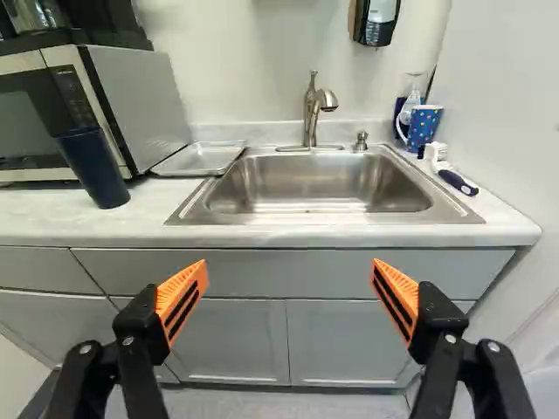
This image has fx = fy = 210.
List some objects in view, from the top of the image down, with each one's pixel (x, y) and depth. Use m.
1. wall soap dispenser: [375, 21], 0.596 m
2. metal faucet: [315, 100], 0.625 m
3. dark blue cup: [399, 102], 0.740 m
4. blue polka dot mug: [424, 119], 0.650 m
5. dark blue cup: [86, 151], 0.404 m
6. dish brush: [436, 153], 0.617 m
7. clear plastic tray: [206, 158], 0.739 m
8. stainless steel sink: [265, 185], 0.824 m

